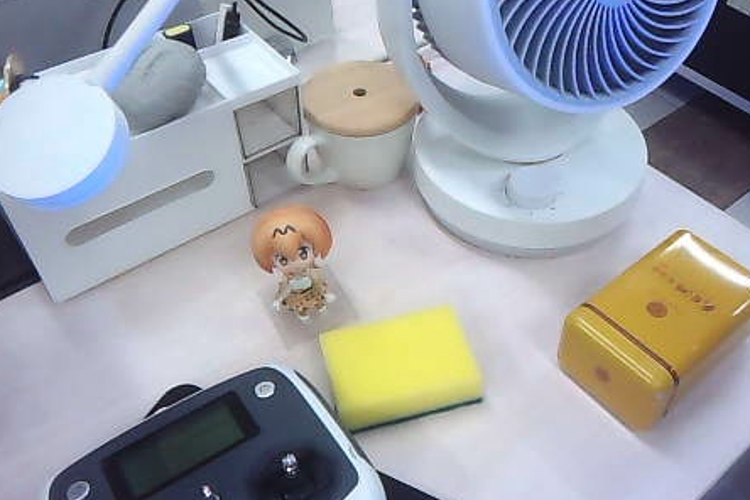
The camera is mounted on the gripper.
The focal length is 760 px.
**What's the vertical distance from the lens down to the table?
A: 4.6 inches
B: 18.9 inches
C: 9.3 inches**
B: 18.9 inches

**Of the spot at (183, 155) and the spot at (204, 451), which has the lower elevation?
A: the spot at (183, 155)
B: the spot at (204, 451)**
B: the spot at (204, 451)

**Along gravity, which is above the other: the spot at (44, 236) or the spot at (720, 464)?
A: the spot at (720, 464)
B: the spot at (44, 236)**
B: the spot at (44, 236)

